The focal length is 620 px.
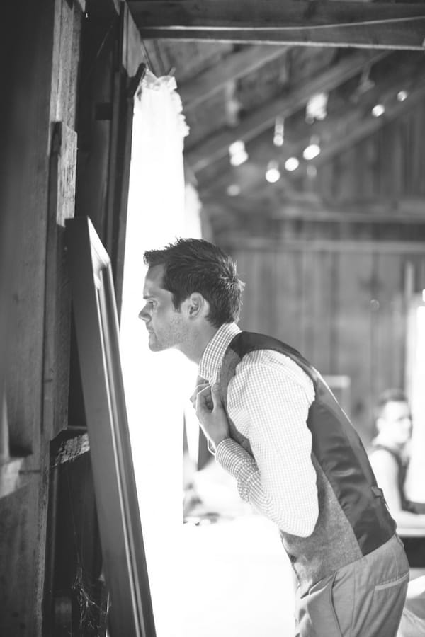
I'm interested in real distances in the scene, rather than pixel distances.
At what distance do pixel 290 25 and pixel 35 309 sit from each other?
1.85 m

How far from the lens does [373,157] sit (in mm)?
8023

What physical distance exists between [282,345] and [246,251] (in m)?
6.49

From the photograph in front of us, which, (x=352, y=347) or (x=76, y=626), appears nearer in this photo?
(x=76, y=626)

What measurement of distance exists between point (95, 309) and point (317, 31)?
6.67 feet

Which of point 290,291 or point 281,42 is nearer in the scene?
point 281,42

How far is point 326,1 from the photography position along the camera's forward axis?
103 inches

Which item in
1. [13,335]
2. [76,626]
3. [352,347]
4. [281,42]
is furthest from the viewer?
[352,347]

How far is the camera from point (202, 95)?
154 inches

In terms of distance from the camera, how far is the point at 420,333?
7.72 m

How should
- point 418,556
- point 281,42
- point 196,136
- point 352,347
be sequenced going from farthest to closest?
1. point 352,347
2. point 196,136
3. point 418,556
4. point 281,42

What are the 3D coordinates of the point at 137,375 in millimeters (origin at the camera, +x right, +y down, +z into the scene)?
(-275, 210, 2281)

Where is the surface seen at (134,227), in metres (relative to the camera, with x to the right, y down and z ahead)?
(-0.29, -0.34, 2.28)

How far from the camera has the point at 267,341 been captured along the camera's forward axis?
1.52 metres

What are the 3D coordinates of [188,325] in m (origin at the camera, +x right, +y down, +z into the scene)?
(-0.07, 0.02, 1.74)

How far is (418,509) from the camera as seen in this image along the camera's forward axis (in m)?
4.28

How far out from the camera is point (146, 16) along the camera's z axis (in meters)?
2.52

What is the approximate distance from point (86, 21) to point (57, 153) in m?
1.01

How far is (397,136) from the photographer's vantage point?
8008mm

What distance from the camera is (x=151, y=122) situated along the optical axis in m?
2.46

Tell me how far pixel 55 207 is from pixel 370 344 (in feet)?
22.4

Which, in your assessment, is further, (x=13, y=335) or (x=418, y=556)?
(x=418, y=556)

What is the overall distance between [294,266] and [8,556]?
269 inches
